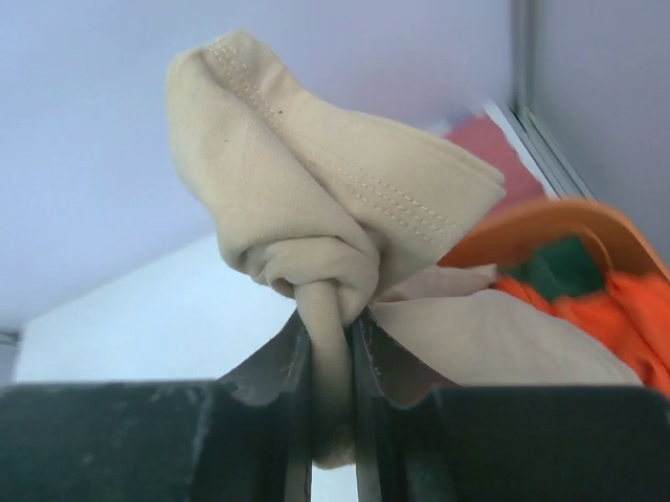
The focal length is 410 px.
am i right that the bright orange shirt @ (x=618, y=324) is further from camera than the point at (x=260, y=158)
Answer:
Yep.
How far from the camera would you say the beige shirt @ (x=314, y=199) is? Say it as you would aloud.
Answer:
Eleven centimetres.
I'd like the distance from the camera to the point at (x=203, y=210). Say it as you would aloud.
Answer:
Seventy-six centimetres.
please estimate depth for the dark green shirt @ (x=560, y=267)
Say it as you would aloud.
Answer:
Forty-three centimetres.
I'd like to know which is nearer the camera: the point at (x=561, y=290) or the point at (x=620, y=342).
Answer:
The point at (x=620, y=342).
